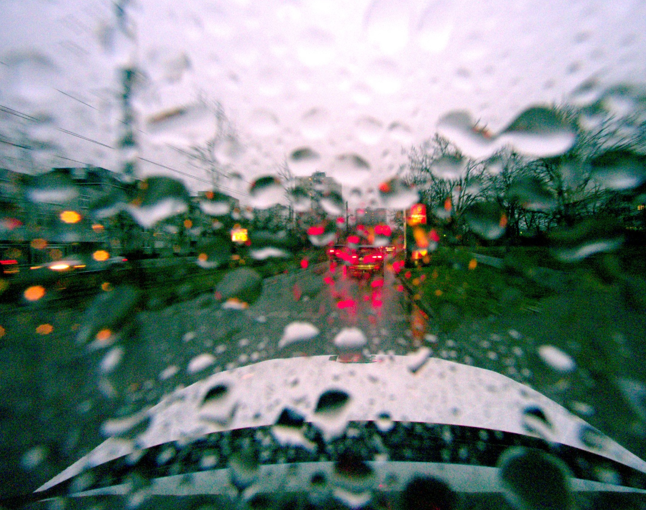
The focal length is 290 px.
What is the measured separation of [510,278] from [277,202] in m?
37.8

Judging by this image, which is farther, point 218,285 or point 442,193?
point 442,193

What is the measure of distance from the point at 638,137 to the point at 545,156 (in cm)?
110

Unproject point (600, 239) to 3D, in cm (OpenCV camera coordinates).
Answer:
(3984, -218, 3784)

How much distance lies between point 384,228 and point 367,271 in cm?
211

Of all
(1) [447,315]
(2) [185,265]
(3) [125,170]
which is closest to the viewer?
(1) [447,315]

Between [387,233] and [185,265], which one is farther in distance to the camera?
[185,265]

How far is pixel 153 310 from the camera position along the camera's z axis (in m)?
7.73

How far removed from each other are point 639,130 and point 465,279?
24.8 feet

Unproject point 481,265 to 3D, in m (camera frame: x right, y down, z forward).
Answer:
(9.55, 0.60, 16.52)

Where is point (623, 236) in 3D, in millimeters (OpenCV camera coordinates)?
(39711, -2399, 34520)

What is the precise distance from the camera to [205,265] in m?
25.3

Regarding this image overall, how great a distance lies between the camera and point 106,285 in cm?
1315

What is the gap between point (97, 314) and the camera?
7.47 metres

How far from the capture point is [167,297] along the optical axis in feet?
29.3

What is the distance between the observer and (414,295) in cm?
835

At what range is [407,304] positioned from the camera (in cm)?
758

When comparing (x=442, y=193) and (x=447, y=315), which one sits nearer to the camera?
(x=447, y=315)

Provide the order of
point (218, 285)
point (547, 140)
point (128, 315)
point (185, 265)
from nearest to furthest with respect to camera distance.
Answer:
point (547, 140), point (128, 315), point (218, 285), point (185, 265)

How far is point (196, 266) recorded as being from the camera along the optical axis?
24.2 meters

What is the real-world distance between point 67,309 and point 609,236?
54468 millimetres

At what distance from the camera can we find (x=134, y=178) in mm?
8322

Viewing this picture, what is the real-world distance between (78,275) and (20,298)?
8.47 m
